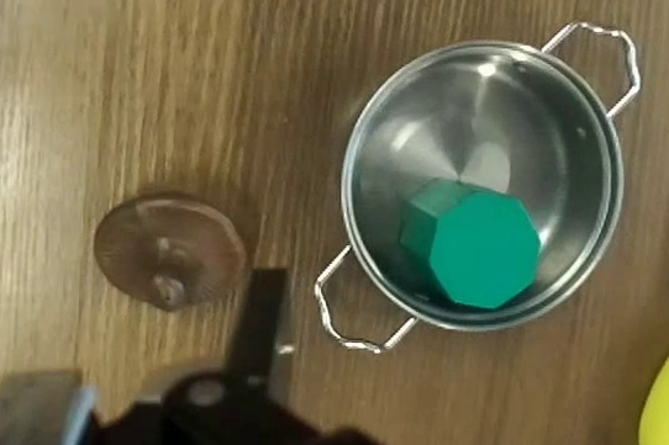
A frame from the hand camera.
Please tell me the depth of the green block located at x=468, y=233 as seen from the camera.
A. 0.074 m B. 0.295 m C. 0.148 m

B. 0.295 m

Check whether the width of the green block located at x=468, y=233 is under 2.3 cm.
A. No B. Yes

A. No

